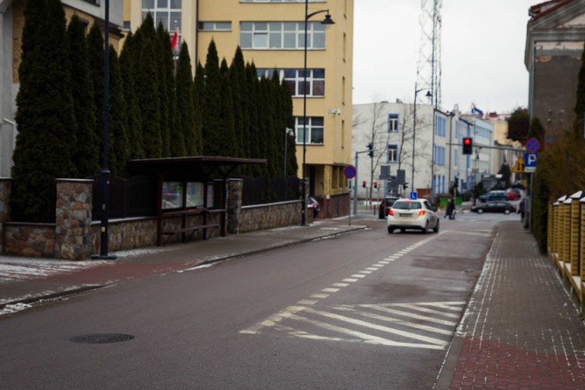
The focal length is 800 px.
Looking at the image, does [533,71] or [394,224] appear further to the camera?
[533,71]

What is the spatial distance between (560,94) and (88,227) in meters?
33.9

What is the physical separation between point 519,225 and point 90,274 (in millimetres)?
34594

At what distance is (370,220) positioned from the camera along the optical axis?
5144 cm

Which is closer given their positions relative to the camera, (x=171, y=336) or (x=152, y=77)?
(x=171, y=336)

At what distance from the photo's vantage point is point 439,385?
292 inches

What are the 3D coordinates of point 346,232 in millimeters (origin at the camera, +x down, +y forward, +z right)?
(1724, 37156, 2528)

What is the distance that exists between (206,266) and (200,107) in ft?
55.7

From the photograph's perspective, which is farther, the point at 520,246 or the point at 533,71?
the point at 533,71

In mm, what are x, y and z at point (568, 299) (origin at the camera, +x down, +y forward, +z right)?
(1774, 13488, 4689)

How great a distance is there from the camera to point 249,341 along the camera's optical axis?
955 cm

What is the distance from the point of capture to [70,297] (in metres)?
13.6

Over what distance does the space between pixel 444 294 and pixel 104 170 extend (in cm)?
919

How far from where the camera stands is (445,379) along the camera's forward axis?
767 centimetres

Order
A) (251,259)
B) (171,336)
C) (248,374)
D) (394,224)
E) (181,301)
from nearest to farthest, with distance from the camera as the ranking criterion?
(248,374), (171,336), (181,301), (251,259), (394,224)

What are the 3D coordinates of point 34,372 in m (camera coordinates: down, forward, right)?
(1.72, 7.82, -2.50)

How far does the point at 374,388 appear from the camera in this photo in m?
7.36

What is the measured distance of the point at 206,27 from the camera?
55173 millimetres

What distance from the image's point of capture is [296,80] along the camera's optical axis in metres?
54.5

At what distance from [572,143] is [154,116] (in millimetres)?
13422

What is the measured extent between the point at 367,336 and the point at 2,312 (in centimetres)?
546

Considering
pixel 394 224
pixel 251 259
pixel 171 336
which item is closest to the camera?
pixel 171 336

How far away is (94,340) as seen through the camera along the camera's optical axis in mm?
9507
